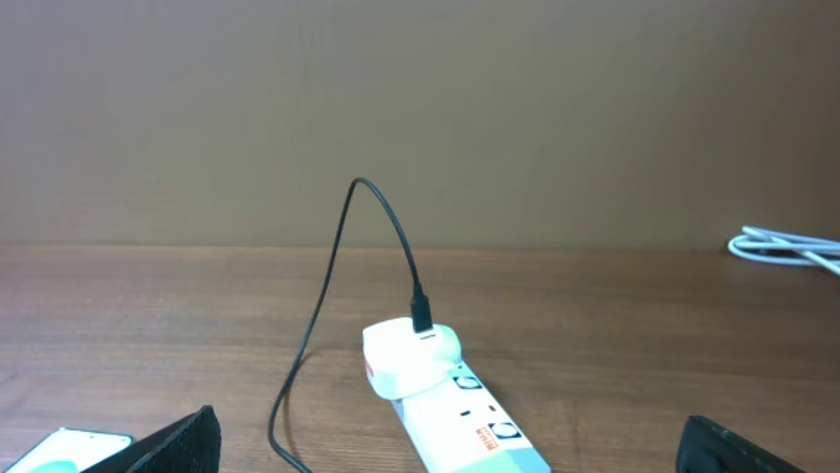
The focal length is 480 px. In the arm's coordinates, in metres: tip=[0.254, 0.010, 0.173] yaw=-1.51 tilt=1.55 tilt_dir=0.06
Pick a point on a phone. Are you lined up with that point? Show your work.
Phone: pixel (69, 450)
Spot straight below the gripper: below the image
Gap right in the image ≈ -0.267 m
Gap up in the image ≈ 0.167 m
Image right, in the arm's axes = (cos(yaw), sin(yaw)) = (cos(-1.51), sin(-1.51)) = (0.061, -0.998)
Image up, in the arm's axes = (-sin(yaw), cos(yaw)) = (0.998, 0.061)
Move = gap right · image right + gap up · image up = -0.267 · (0.061, -0.998) + 0.167 · (0.998, 0.061) = (0.150, 0.277) m
Goal = tip + move = (0.254, 0.010) + (0.150, 0.277) = (0.404, 0.287) m
Length of the move = √(0.150² + 0.277²) = 0.315 m
Lined up (within 0.02 m)? 0.315 ≥ 0.02, so no
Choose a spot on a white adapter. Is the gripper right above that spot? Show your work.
White adapter: pixel (488, 469)
Spot straight below the gripper: below the image
Gap right in the image ≈ 0.020 m
Gap up in the image ≈ 0.133 m
Image right, in the arm's axes = (cos(yaw), sin(yaw)) = (cos(-1.51), sin(-1.51)) = (0.061, -0.998)
Image up, in the arm's axes = (-sin(yaw), cos(yaw)) = (0.998, 0.061)
Move = gap right · image right + gap up · image up = 0.020 · (0.061, -0.998) + 0.133 · (0.998, 0.061) = (0.134, -0.012) m
Goal = tip + move = (0.254, 0.010) + (0.134, -0.012) = (0.388, -0.002) m
Length of the move = √(0.134² + (-0.012)²) = 0.135 m
Lined up (within 0.02 m)? 0.135 ≥ 0.02, so no
